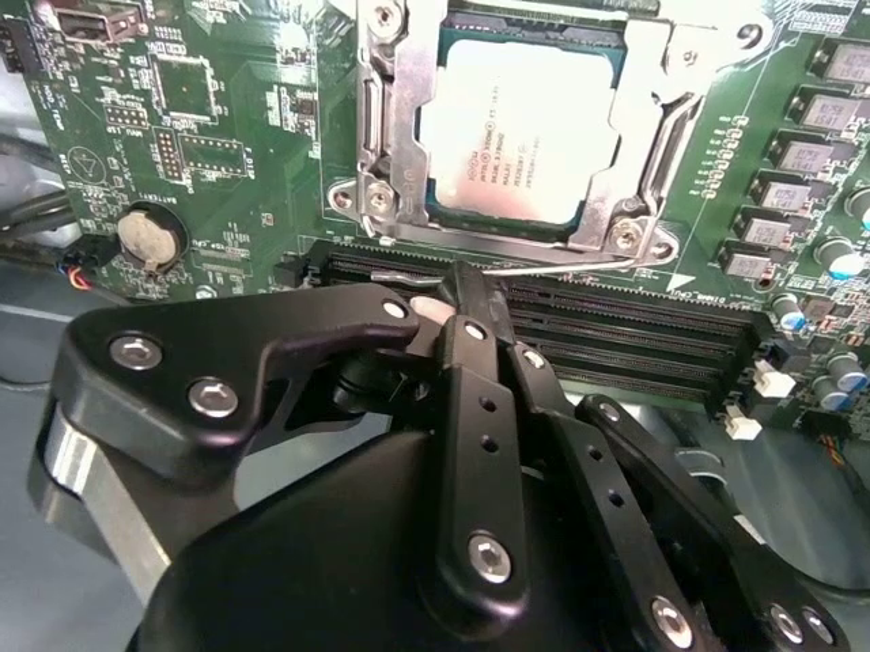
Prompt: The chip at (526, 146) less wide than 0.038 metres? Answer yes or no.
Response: No

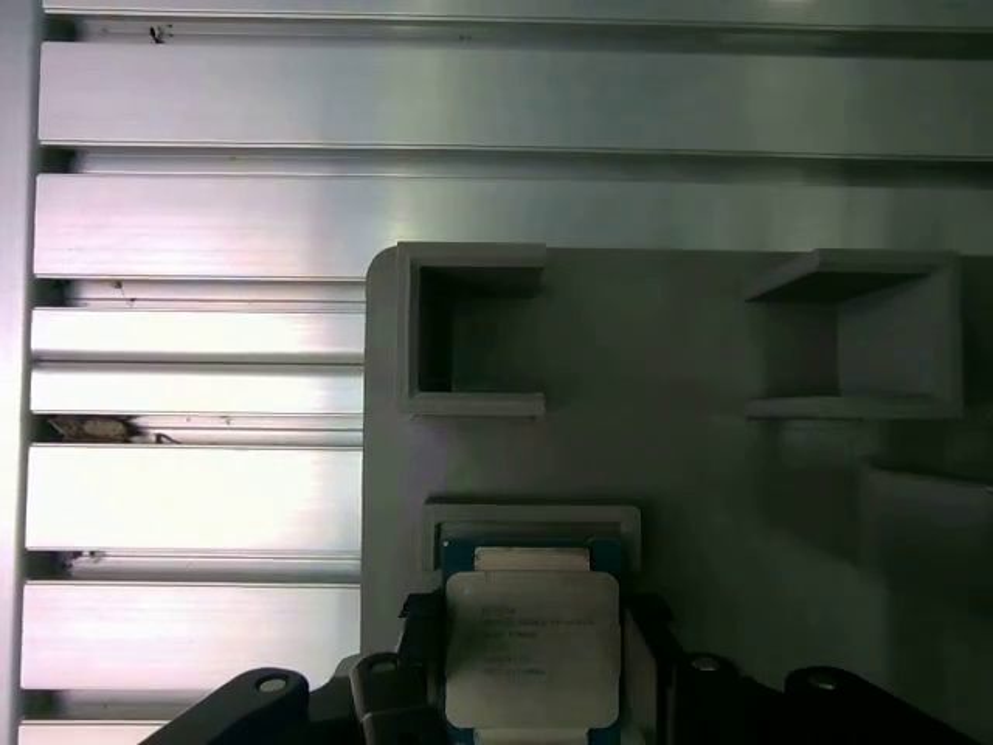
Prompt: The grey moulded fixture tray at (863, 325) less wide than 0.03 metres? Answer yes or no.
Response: No

